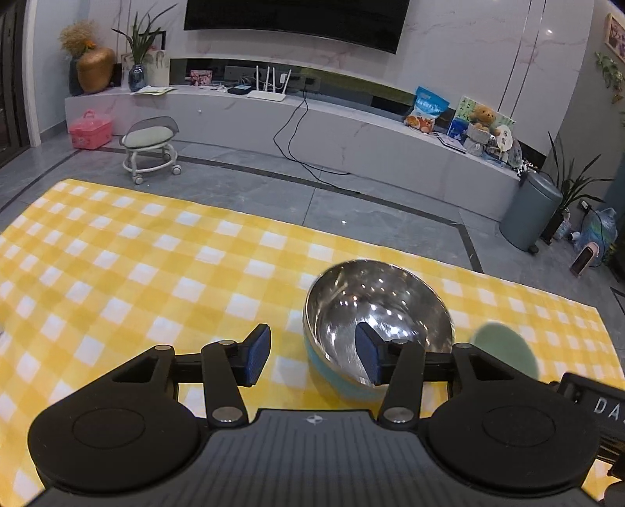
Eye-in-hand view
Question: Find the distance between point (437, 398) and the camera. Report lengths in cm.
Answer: 24

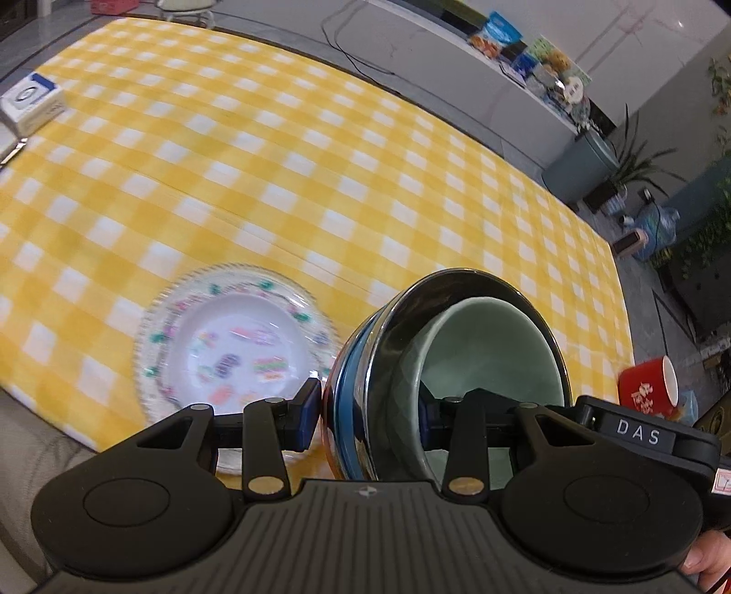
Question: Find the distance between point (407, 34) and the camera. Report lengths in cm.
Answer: 116

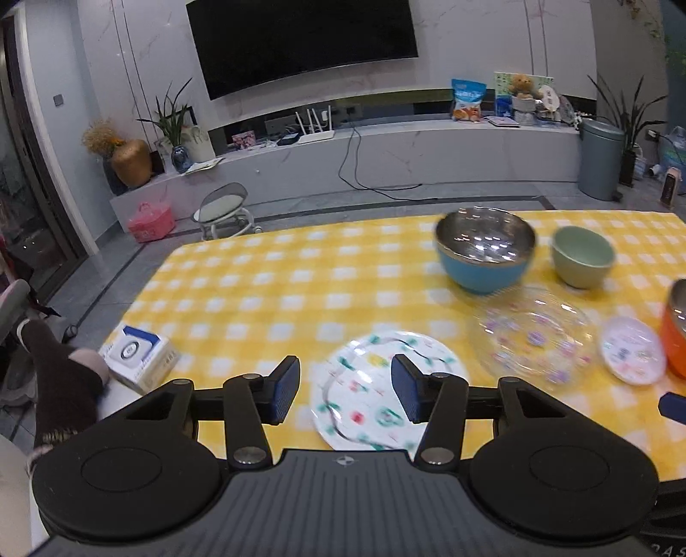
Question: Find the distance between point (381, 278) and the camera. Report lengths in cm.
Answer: 41

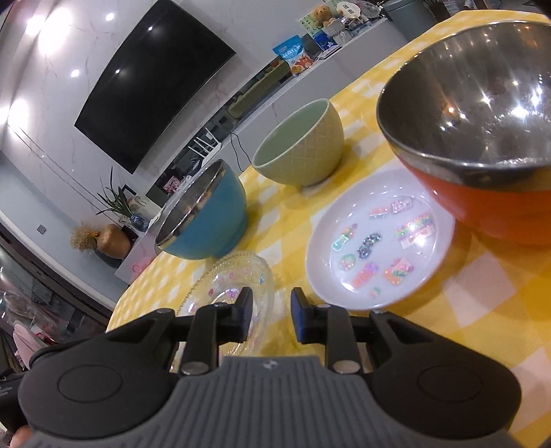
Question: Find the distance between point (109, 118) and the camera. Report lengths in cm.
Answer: 146

